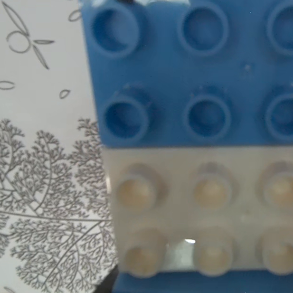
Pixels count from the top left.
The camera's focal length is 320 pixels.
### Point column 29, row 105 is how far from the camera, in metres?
0.119 metres

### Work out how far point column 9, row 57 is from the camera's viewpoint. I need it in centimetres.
11.3 centimetres

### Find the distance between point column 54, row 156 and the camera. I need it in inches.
4.9 inches

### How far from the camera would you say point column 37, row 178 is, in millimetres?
131 millimetres

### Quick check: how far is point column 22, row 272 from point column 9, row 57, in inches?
3.2 inches

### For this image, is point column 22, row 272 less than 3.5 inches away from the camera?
no

